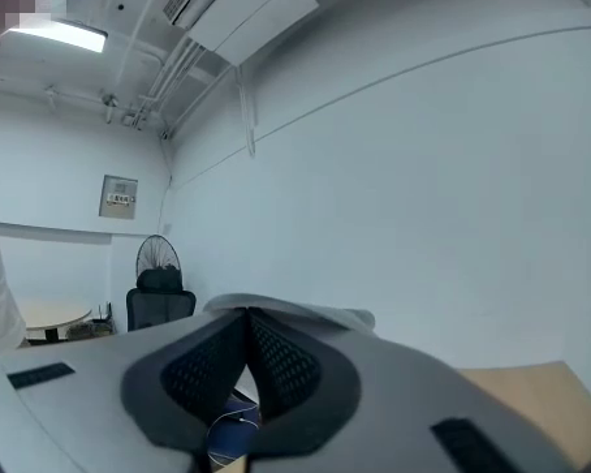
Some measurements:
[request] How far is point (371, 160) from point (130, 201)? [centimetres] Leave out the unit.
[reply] 290
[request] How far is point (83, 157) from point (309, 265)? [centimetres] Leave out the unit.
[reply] 307
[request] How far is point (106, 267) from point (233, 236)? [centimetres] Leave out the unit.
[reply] 202
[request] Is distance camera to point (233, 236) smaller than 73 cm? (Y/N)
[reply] N
